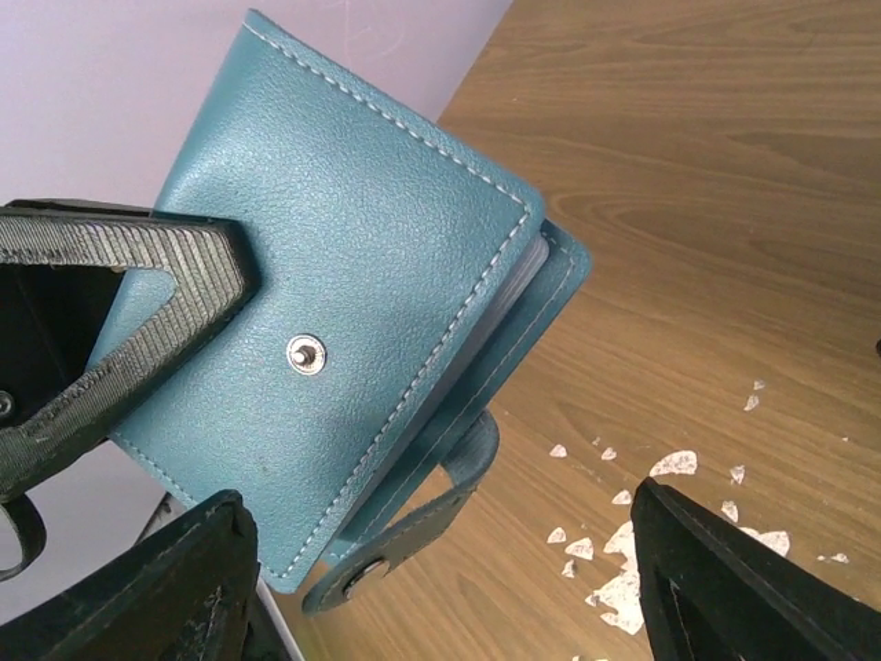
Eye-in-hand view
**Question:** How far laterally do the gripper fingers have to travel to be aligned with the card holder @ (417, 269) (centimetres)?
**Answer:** 0.5 centimetres left

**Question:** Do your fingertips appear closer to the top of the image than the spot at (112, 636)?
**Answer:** yes

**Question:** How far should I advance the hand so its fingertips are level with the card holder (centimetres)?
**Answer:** 2.5 centimetres

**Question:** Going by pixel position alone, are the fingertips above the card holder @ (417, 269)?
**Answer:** no

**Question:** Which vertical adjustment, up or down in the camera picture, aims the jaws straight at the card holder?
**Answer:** up

